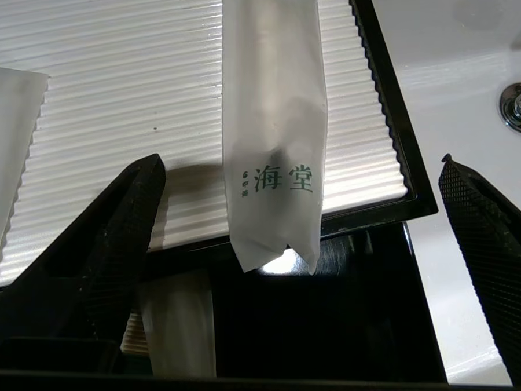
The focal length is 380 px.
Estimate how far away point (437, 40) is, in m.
0.339
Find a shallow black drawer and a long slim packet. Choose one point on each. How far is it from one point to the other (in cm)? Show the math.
Shallow black drawer: at (318, 321), depth ≈ 18.0 cm
Long slim packet: at (274, 119), depth ≈ 13.2 cm
Difference across the image ≈ 9.0 cm
Depth difference = 18.0 − 13.2 = 4.8 cm
Distance = √(difference across the image² + depth difference²) = √(9.0² + 4.8²) = 10.2 cm
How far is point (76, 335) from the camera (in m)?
0.068
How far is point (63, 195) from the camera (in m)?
0.133
